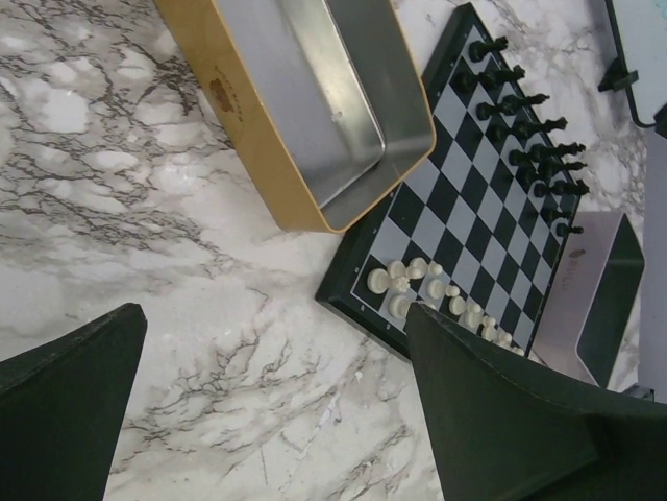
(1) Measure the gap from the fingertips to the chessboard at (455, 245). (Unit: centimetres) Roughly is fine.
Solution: Roughly 27 centimetres.
